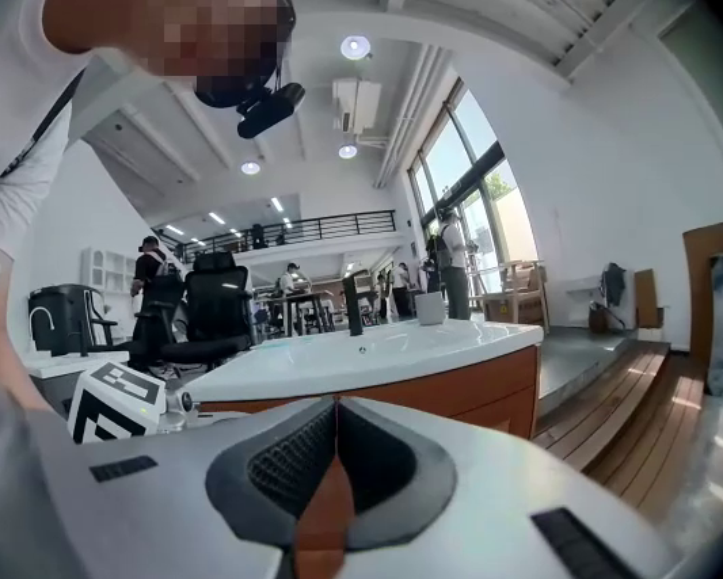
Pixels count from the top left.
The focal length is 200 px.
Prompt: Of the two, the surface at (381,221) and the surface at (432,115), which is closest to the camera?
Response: the surface at (432,115)

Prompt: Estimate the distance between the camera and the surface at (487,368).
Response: 0.31 meters

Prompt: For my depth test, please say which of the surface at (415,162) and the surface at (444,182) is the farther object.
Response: the surface at (415,162)

